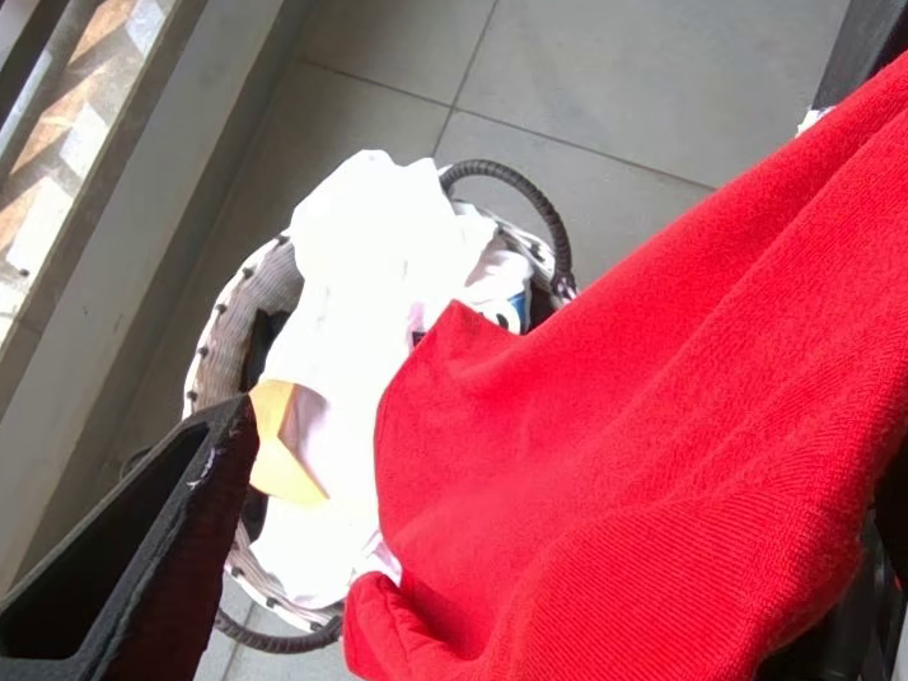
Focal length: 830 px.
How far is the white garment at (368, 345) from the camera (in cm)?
69.2
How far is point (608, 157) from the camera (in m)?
1.110
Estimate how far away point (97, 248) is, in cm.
85.5
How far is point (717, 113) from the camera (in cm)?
112.2
